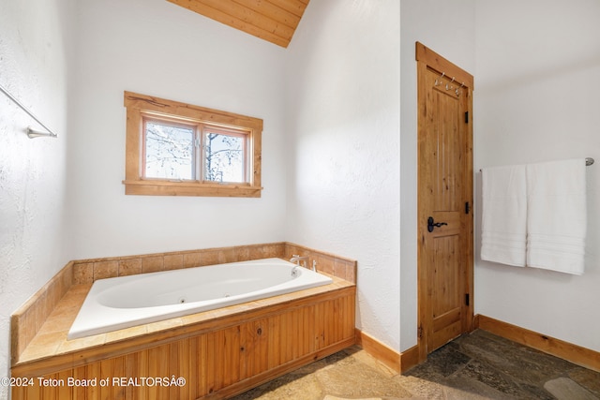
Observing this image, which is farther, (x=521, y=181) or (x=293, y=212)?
(x=293, y=212)

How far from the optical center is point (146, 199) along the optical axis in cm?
221

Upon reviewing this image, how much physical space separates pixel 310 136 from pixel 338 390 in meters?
2.05

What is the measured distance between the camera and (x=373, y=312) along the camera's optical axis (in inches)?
73.3

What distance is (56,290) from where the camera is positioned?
5.15 feet

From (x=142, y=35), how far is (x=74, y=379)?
2486 mm

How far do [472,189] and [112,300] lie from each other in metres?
2.97

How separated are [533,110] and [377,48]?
4.22ft

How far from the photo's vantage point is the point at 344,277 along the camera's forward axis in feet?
6.86

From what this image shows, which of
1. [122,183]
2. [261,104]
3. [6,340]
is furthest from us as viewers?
[261,104]

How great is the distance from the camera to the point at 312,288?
6.24 ft

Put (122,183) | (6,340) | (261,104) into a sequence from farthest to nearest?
(261,104), (122,183), (6,340)

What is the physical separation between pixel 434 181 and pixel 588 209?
0.96 metres

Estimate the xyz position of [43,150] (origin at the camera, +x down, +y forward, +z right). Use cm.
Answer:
(-27, 139, -138)

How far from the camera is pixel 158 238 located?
7.43 feet

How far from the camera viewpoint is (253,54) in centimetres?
276

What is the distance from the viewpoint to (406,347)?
5.56ft

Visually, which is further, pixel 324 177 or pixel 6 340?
pixel 324 177

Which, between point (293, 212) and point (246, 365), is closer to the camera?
point (246, 365)

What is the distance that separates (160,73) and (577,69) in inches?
125

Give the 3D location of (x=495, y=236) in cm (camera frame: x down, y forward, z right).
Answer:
(30, 208, 158)

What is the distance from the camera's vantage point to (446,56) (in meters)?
2.02

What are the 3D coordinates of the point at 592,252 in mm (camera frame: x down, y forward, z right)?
(347, 1698, 1929)
